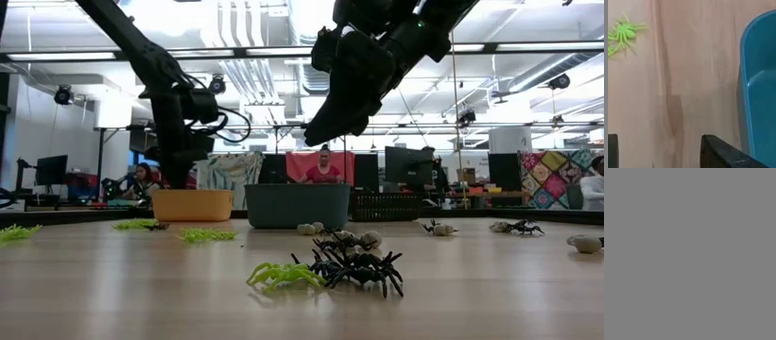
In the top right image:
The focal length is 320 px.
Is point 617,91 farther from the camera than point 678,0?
No.
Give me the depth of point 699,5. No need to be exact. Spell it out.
Twenty-seven centimetres.
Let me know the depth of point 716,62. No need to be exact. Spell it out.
Twenty-five centimetres.
